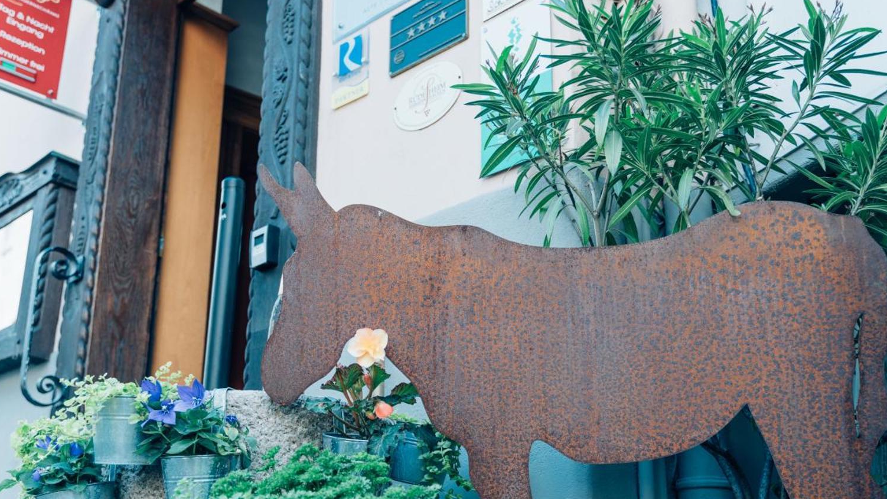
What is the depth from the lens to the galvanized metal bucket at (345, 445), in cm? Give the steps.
Edges: (322, 441), (367, 449)
Actual size across the view ≈ 12.0 cm
Size in pixels = √((367 - 322)² + (449 - 441)²) = 46 px
Focal length ≈ 920 px
Depth = focal length · actual size / size in pixels = 920 · 12.0 / 46 = 240.0 cm
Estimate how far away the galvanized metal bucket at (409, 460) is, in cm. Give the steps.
Edges: (406, 436), (406, 483)
Actual size across the view ≈ 12.5 cm
Size in pixels = 483 - 436 = 47 px
Depth = focal length · actual size / size in pixels = 920 · 12.5 / 47 = 244.7 cm
